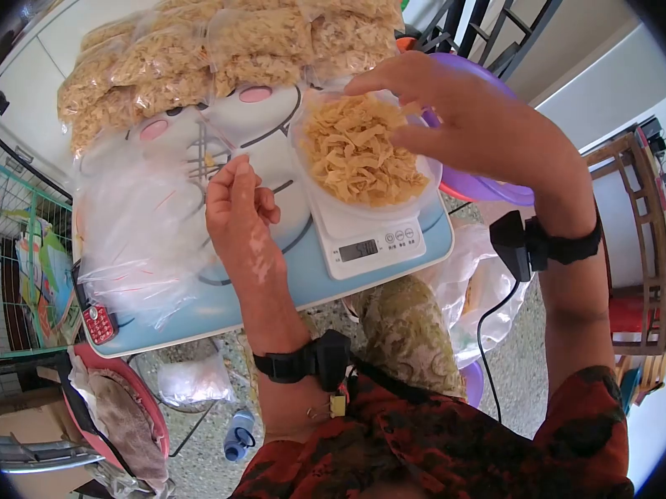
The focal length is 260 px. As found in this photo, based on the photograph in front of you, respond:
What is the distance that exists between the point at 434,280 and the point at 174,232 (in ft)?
1.590

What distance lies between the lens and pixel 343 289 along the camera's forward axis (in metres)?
0.313

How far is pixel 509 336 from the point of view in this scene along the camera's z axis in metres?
0.942

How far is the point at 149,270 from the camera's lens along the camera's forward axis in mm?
252

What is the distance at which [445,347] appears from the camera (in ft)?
1.230

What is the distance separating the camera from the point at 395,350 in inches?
14.53

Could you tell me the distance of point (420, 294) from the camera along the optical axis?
361mm

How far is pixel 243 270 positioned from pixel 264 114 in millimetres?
253

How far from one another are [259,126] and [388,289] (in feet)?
1.004

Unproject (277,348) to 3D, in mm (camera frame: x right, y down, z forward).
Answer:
(-55, 100, 242)

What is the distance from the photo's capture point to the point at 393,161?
248 mm

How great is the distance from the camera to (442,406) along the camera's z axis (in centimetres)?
25.3

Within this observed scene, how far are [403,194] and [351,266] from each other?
103 millimetres

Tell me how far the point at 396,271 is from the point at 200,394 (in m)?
0.705

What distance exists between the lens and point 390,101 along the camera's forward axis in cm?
21.7

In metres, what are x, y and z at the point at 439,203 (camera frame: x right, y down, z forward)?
(0.165, -0.071, 0.368)

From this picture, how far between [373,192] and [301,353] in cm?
18.5

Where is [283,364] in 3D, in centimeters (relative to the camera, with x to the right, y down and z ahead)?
(-5.1, 11.9, 24.3)
